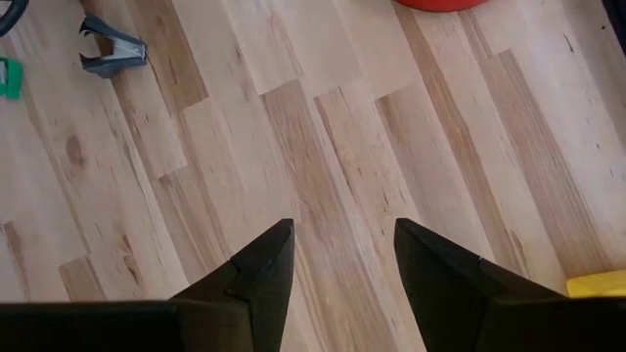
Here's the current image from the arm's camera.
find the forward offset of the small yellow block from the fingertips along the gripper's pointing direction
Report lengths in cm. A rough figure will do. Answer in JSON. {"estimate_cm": 10}
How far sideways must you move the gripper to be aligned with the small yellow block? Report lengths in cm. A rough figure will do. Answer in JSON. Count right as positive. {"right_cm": 20}
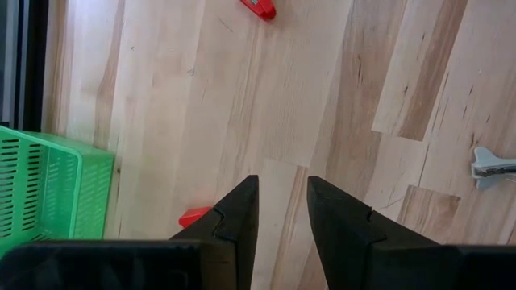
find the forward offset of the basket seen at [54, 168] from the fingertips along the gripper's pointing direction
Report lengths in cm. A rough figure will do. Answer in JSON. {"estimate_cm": 19}
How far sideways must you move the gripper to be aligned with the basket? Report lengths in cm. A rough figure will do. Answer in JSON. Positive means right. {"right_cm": -26}
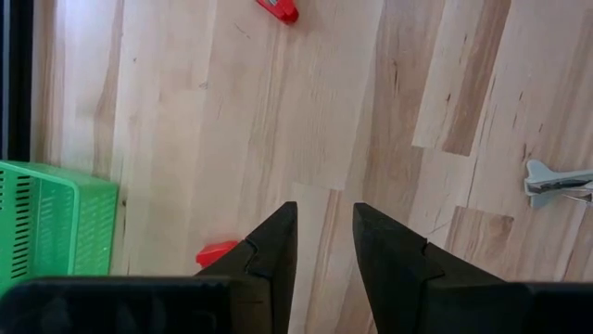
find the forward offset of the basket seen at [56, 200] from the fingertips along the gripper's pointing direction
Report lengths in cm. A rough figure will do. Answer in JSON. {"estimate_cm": 18}
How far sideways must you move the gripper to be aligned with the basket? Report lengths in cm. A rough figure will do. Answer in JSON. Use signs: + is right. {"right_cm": -26}
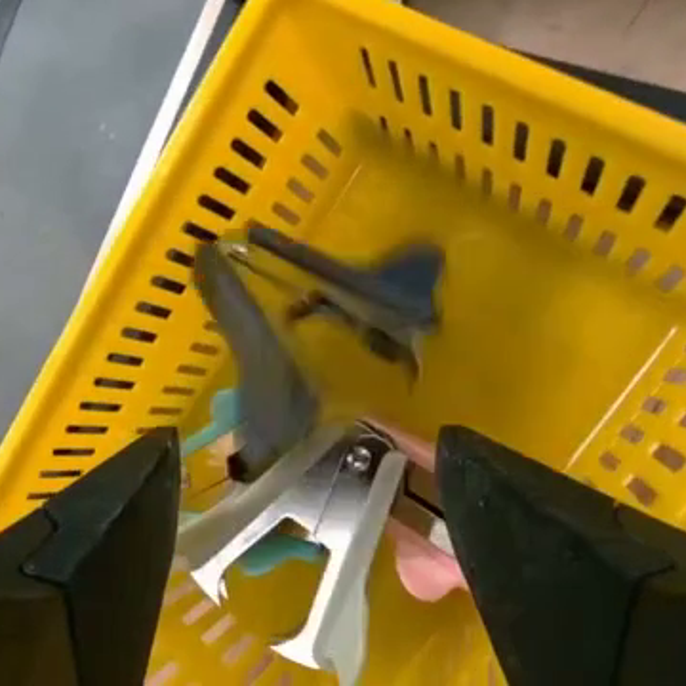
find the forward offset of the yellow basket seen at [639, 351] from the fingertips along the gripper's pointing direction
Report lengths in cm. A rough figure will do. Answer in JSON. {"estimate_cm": 3}
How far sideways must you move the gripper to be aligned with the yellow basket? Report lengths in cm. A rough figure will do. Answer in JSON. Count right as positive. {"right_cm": 8}
